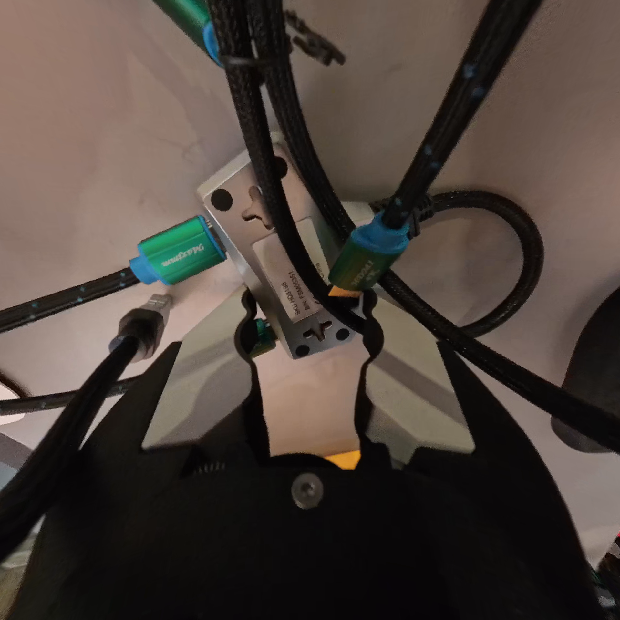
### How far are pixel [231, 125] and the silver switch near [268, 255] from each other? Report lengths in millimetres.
60 mm

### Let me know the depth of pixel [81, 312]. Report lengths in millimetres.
161 mm

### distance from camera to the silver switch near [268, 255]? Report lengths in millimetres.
103 mm

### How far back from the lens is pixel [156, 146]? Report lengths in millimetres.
115 mm

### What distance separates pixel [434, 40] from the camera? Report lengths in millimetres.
97 mm

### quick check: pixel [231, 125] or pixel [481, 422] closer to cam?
pixel [481, 422]

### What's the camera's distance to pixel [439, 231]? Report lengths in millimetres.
136 mm

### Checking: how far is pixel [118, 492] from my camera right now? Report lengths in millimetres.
52 mm

